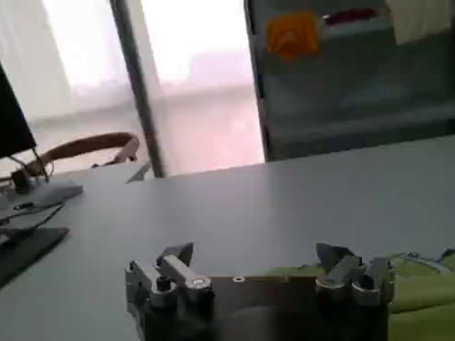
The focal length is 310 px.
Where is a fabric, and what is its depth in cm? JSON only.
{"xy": [420, 17], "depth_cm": 105.6}
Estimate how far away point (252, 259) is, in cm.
36.0
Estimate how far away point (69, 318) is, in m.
0.316
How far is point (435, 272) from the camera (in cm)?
29.0
